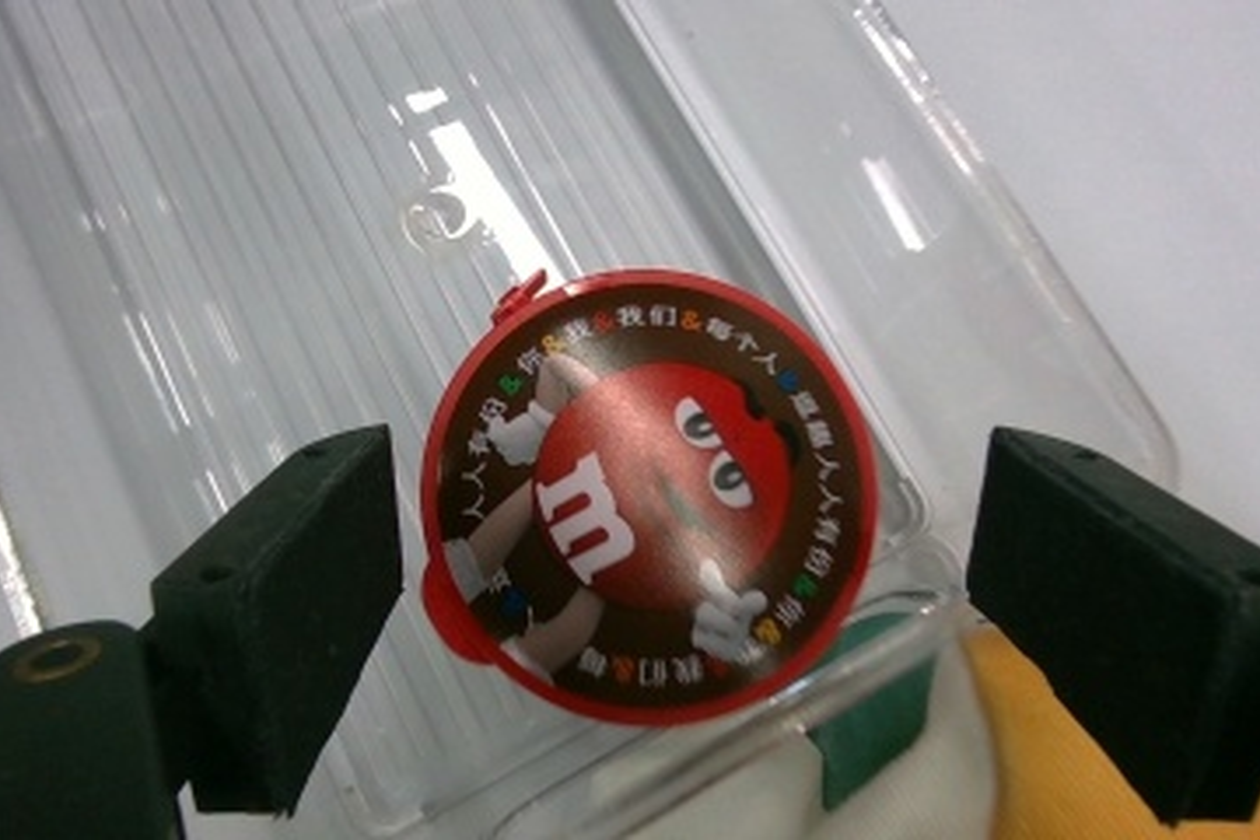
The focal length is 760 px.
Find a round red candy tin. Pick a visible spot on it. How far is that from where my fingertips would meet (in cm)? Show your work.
Where the fingertips would meet: pixel (678, 463), depth ≈ 11.2 cm
Round red candy tin: pixel (652, 484), depth ≈ 10.4 cm
Forward = object depth − fingertip depth = 10.4 − 11.2 = -0.8 cm
Right of the fingertips ≈ -0.4 cm
Down from the fingertips ≈ 0.2 cm
Distance = √(forward² + right² + down²) = √((-0.8)² + (-0.4)² + 0.2²) = 0.9 cm
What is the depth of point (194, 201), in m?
0.194
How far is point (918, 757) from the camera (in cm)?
11.1
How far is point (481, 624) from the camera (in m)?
0.102
